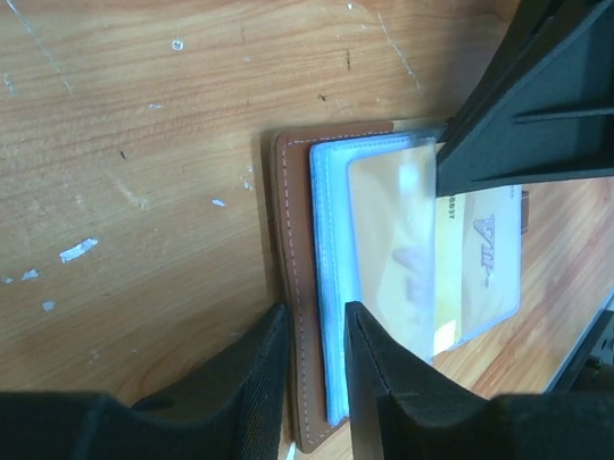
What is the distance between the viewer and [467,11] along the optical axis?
21.9 cm

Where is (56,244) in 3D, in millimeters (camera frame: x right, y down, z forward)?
(-53, 3, 104)

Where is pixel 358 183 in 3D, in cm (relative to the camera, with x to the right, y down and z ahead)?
(1.7, -1.5, 15.7)

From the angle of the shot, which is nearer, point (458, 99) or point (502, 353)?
point (458, 99)

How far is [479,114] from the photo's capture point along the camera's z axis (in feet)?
0.56

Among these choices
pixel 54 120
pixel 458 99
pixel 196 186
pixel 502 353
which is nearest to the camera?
pixel 54 120

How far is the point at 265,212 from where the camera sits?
0.476 feet

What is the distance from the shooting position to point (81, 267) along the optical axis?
109 mm

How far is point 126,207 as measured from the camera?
0.377 feet

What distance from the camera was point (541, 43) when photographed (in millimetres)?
168

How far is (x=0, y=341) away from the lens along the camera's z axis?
0.322ft

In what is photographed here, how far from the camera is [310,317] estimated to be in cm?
15.2

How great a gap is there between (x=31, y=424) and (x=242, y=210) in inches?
4.24

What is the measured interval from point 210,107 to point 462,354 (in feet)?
0.60

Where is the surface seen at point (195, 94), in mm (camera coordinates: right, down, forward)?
(-28, -34, 125)

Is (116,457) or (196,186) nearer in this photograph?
(116,457)

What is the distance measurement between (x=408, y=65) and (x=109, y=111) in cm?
12.1

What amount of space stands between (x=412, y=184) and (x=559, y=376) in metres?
0.28

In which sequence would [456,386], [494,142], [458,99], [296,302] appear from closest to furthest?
[456,386] < [296,302] < [494,142] < [458,99]

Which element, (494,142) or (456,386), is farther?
(494,142)

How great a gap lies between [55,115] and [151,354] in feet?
0.20

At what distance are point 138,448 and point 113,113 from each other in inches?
3.52

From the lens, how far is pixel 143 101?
0.380 feet
